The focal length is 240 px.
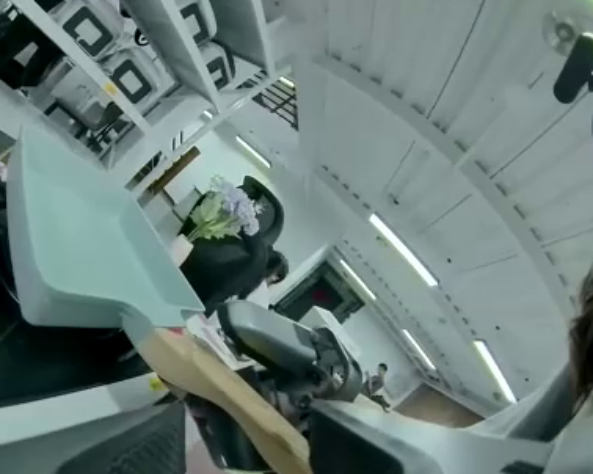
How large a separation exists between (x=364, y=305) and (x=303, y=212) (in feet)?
7.283

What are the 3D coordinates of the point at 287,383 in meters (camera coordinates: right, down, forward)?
(-0.003, 0.115, 0.165)

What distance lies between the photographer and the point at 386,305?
454.4 centimetres

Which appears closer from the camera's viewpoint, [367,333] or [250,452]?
[250,452]

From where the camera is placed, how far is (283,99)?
4553 mm

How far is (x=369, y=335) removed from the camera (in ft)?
14.832

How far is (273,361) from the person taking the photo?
157 mm

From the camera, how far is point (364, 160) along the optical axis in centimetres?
313.1

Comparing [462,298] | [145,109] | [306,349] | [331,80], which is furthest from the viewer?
[462,298]

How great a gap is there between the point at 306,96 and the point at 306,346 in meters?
3.216

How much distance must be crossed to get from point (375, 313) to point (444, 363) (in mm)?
1771

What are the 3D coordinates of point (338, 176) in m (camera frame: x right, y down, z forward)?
(0.676, -0.981, 3.956)

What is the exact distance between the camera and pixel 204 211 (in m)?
0.474

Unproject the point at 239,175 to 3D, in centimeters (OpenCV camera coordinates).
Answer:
(-114.4, -130.7, 485.8)

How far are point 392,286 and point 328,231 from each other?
1.633 m

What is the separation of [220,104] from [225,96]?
157mm

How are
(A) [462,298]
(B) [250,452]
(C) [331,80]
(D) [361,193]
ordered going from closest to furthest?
(B) [250,452] < (C) [331,80] < (A) [462,298] < (D) [361,193]

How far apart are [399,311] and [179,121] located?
466.6 cm

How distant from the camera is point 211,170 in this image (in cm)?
486.5

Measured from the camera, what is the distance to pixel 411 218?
10.092ft

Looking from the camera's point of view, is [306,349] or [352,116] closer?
[306,349]

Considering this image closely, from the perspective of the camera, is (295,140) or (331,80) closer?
(331,80)

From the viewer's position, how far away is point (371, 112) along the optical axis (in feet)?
8.055
